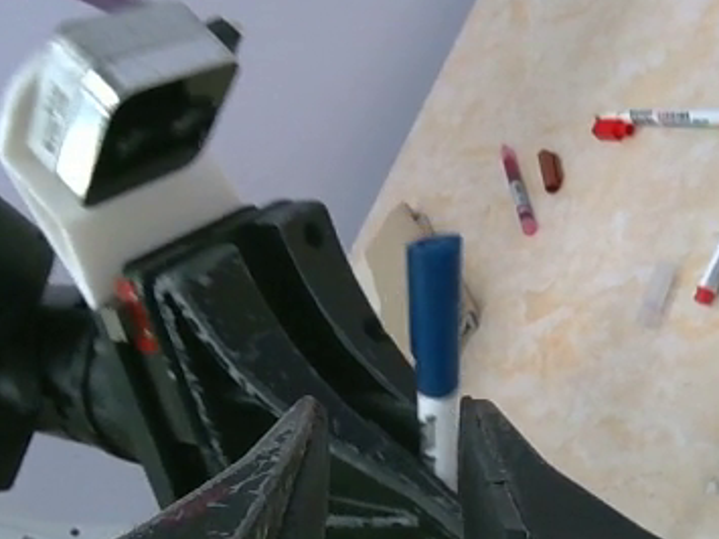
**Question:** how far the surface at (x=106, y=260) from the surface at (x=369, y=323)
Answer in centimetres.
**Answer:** 7.2 centimetres.

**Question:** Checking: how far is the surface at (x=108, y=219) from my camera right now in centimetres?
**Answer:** 20.8 centimetres.

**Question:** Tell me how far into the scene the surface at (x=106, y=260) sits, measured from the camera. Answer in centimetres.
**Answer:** 20.7 centimetres.

